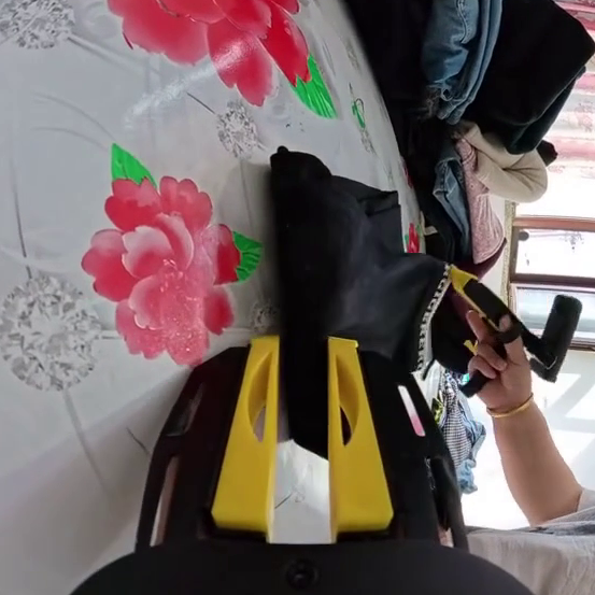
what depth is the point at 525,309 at 120.7in
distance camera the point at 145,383 5.4in
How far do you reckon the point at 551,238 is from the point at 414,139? 121.9in
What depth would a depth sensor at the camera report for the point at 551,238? 100.9in
